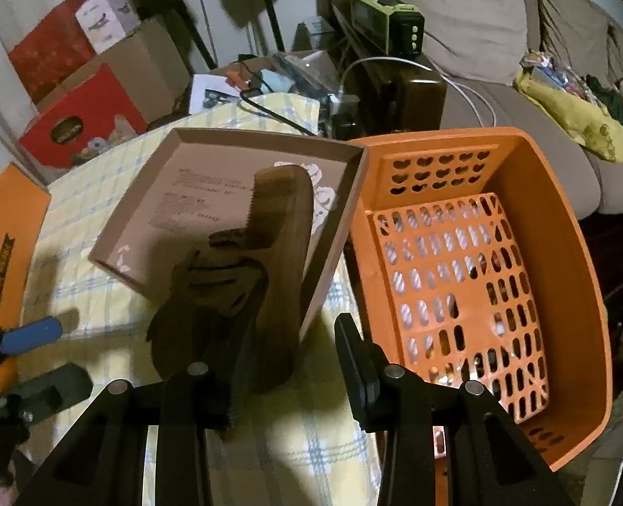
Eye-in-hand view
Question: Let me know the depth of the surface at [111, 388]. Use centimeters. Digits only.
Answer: 5.8

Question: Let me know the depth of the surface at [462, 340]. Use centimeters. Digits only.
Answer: 23.2

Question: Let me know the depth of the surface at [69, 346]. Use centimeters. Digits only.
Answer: 16.0

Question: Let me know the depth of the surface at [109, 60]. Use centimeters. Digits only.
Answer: 38.2

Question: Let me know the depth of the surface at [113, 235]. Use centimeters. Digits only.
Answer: 19.3

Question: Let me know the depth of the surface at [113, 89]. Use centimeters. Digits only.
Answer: 42.0

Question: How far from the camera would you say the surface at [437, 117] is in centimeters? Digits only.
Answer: 31.0

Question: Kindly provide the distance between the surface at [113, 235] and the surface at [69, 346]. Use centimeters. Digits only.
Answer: 11.3

